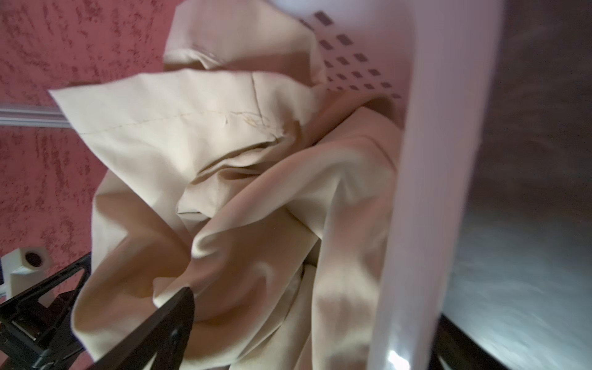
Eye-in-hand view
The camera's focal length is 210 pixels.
- In terms of distance to the camera, which is greater: the spot at (x=137, y=46) or the spot at (x=507, y=193)?
- the spot at (x=137, y=46)
- How far are the spot at (x=52, y=278) and the spot at (x=247, y=339) from each other? Roughly is fine.
- approx. 24cm
- Identify whichever of the spot at (x=116, y=72) and the spot at (x=52, y=278) lies farther from the camera.
- the spot at (x=116, y=72)
